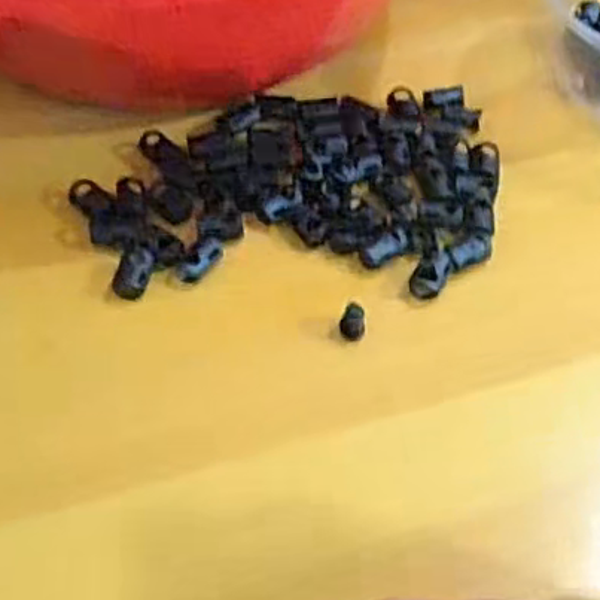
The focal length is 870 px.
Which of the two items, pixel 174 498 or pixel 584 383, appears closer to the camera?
pixel 174 498

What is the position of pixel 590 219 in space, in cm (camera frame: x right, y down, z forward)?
(13.1, -3.6, 38.5)

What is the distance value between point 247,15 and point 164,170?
75 millimetres

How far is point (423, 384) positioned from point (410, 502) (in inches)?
2.02

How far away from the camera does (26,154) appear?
40.3 cm

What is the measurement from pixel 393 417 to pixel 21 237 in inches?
6.79

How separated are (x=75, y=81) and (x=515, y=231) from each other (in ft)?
0.701

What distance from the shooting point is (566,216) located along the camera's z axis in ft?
1.267

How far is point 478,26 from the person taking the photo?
0.444 metres

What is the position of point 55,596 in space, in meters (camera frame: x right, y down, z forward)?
(-0.079, 0.097, 0.286)

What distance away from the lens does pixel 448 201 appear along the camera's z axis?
0.378 metres

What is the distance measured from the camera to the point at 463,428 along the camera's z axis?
32.4 cm

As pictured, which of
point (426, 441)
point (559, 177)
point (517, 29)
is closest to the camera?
point (426, 441)

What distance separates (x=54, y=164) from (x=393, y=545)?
0.227 meters

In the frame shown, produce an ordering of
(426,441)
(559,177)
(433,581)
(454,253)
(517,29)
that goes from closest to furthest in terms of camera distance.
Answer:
(433,581), (426,441), (454,253), (559,177), (517,29)

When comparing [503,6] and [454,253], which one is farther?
[503,6]

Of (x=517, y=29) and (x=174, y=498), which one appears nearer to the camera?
(x=174, y=498)

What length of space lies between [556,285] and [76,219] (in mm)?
206

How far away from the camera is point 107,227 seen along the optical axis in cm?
37.2

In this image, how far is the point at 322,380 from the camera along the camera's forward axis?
332 mm

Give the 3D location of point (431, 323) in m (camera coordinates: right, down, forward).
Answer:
(0.053, 0.010, 0.352)

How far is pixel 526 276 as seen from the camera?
1.202 feet

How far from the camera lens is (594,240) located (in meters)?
0.379
